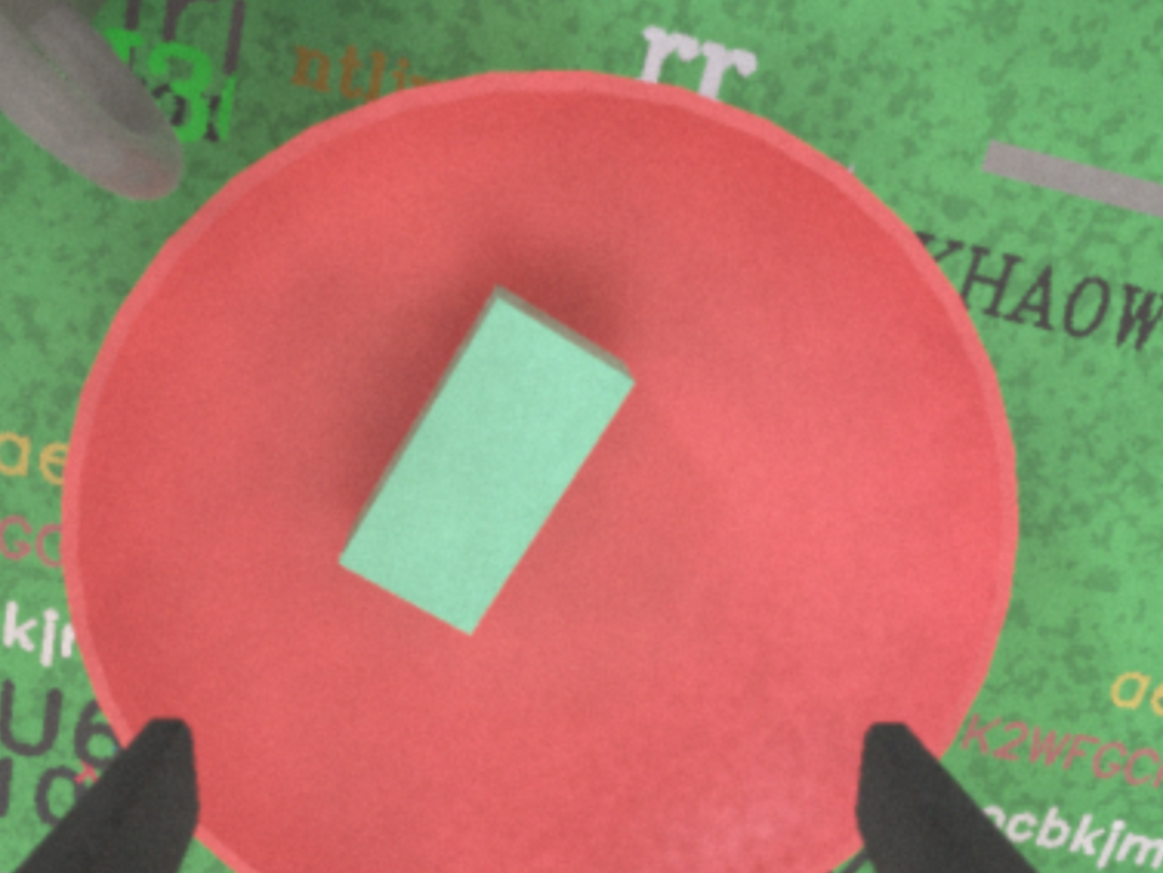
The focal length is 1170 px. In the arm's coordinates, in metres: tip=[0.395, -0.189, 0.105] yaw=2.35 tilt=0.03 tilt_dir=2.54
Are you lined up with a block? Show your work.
Block: pixel (485, 461)
Going straight down, the gripper lands at: (513, 538)
Gap right in the picture ≈ -0.005 m
Gap up in the picture ≈ 0.016 m
Picture right, in the arm's axes = (cos(yaw), sin(yaw)) = (cos(2.35), sin(2.35)) = (-0.703, 0.711)
Picture up, in the arm's axes = (-sin(yaw), cos(yaw)) = (-0.711, -0.703)
Move = gap right × picture right + gap up × picture up = -0.005 × (-0.703, 0.711) + 0.016 × (-0.711, -0.703) = (-0.008, -0.015) m
Goal = tip + move = (0.395, -0.189) + (-0.008, -0.015) = (0.387, -0.204) m
Distance to move = √((-0.008)² + (-0.015)²) = 0.017 m
Lined up (within 0.02 m)? 0.017 < 0.02, so yes
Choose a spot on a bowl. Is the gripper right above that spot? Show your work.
Bowl: pixel (655, 593)
Going straight down, the gripper lands at: (513, 538)
Gap right in the picture ≈ 0.033 m
Gap up in the picture ≈ -0.021 m
Picture right, in the arm's axes = (cos(yaw), sin(yaw)) = (cos(2.35), sin(2.35)) = (-0.703, 0.711)
Picture up, in the arm's axes = (-sin(yaw), cos(yaw)) = (-0.711, -0.703)
Move = gap right × picture right + gap up × picture up = 0.033 × (-0.703, 0.711) + (-0.021) × (-0.711, -0.703) = (-0.008, 0.038) m
Goal = tip + move = (0.395, -0.189) + (-0.008, 0.038) = (0.387, -0.151) m
Distance to move = √((-0.008)² + 0.038²) = 0.039 m
Lined up (within 0.02 m)? 0.039 ≥ 0.02, so no
